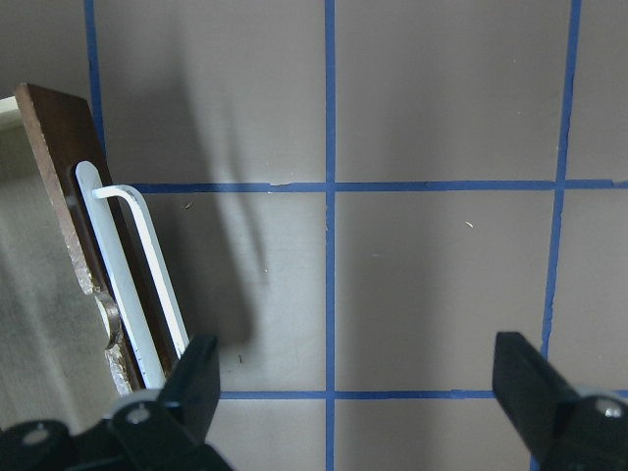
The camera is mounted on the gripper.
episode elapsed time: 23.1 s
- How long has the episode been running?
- The episode has been running for 23.1 s.
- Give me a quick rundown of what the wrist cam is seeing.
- The view looks onto a flat grey surface marked with a grid of blue lines. On the left is a dark brown wooden-looking edge with a white handle-like bar on it, next to a paler panel. Black gripper fingers show at the bottom left and bottom right.
- Looking at the image, how far left or right of the fingertips is the handle located at [156, 259], in m?
- left by 0.137 m
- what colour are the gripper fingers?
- Black
